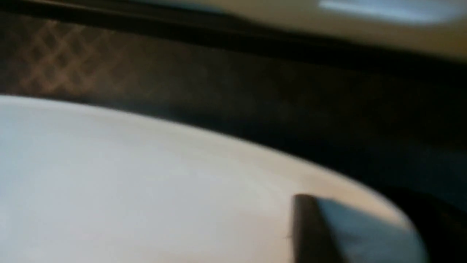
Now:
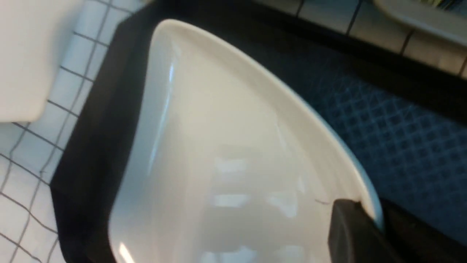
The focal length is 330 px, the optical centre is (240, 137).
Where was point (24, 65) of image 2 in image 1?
out of view
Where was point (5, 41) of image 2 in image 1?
out of view
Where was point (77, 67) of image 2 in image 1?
out of view
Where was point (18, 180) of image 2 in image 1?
out of view
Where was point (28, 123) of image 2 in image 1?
out of view
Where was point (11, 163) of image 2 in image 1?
out of view
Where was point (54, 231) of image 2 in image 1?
out of view
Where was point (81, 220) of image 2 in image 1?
out of view
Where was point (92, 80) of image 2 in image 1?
out of view
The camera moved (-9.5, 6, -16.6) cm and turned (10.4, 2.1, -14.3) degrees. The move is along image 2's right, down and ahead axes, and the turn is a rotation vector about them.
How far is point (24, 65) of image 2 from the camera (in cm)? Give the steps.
Match in image 1: out of view, so can't triangulate
Depth by eye ≈ 31.3 cm
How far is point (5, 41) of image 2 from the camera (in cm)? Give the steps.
Match in image 1: out of view, so can't triangulate
Depth by eye ≈ 28.3 cm
